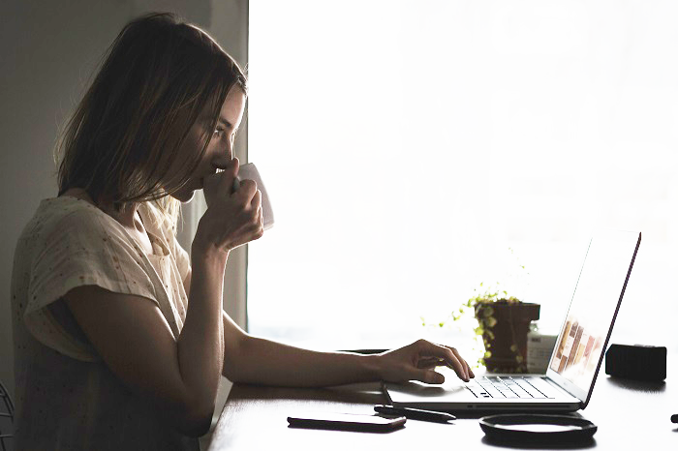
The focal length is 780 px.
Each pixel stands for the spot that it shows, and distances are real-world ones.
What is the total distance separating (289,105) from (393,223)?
457 millimetres

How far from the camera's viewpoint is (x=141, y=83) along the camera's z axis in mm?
1247

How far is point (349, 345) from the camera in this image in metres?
2.26

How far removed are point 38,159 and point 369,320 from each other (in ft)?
3.39

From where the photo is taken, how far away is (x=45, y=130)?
2.10 metres

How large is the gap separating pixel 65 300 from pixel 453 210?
136cm

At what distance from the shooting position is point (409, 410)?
109 centimetres

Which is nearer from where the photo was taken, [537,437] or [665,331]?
[537,437]

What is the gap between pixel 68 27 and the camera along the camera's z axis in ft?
6.89

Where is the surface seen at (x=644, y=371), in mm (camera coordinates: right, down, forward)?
(595, 284, 1516)

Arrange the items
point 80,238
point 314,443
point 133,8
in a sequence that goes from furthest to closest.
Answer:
point 133,8 → point 80,238 → point 314,443

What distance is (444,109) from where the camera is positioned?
227 centimetres

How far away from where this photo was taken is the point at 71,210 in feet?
3.79

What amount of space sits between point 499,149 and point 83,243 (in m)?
1.46

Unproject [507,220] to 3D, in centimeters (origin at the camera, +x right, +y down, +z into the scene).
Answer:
(50, -2, 231)

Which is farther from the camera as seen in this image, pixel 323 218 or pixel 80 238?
pixel 323 218

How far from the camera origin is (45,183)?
6.89ft

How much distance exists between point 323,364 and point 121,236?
43 centimetres

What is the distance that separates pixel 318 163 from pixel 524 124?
622 mm

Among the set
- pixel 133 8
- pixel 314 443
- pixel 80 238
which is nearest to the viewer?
pixel 314 443

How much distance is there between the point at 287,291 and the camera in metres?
2.29

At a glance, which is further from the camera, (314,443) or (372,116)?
(372,116)

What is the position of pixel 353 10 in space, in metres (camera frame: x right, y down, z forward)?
(0.04, -0.63, 2.26)
